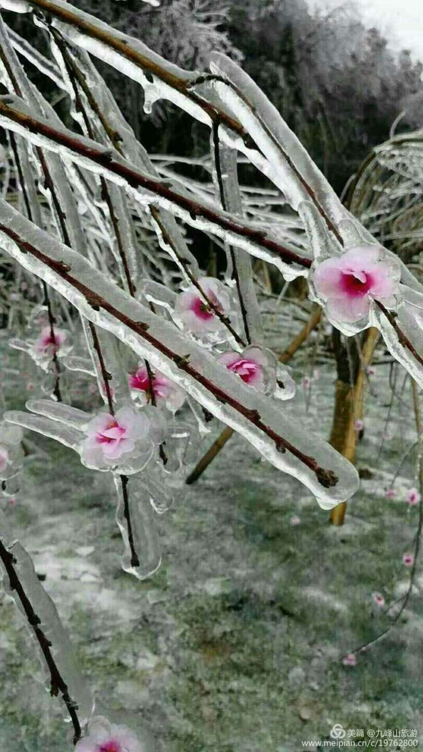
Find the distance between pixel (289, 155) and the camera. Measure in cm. 36.7
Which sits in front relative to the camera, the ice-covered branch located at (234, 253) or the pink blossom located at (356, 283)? pink blossom
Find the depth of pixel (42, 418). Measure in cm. 44.1
